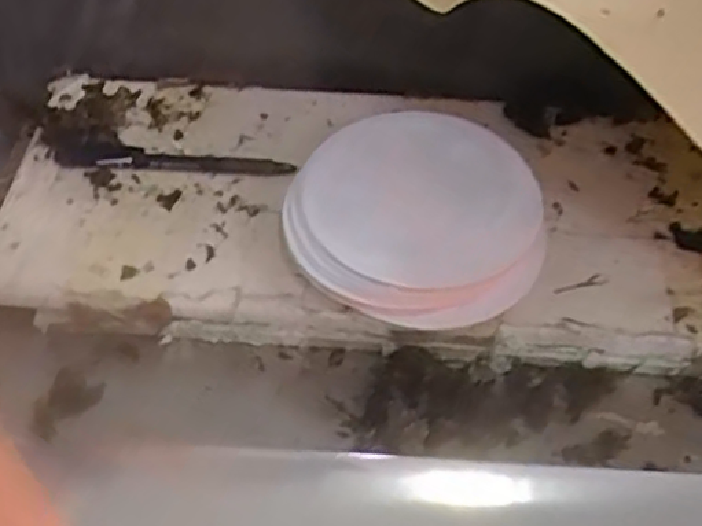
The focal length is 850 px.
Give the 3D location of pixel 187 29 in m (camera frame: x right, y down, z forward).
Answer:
(-0.099, -0.142, 0.514)

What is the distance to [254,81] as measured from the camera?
20.58 inches

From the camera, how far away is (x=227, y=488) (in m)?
0.360

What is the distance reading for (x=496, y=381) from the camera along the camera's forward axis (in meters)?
0.420

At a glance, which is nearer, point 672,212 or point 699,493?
point 699,493

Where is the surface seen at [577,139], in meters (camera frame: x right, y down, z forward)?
(0.132, -0.072, 0.501)

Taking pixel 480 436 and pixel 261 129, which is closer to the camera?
pixel 480 436

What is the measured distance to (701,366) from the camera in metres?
0.420

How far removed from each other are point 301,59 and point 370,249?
152 mm

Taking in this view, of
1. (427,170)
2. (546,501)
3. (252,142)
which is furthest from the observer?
(252,142)

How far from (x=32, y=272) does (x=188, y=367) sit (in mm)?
94

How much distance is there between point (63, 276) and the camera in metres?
0.427

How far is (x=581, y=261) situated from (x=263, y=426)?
0.597 ft

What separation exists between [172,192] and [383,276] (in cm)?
13.8

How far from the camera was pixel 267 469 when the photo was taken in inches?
14.45

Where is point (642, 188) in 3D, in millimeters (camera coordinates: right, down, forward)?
(161, -41, 477)

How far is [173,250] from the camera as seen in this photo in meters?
0.443

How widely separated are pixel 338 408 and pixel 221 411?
0.186ft

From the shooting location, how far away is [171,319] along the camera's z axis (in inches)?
16.74

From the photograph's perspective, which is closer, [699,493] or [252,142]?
[699,493]

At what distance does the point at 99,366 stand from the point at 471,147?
22.3 cm

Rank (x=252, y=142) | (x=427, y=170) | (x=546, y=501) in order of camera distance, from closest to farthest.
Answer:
(x=546, y=501), (x=427, y=170), (x=252, y=142)

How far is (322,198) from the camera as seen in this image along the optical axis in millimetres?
436
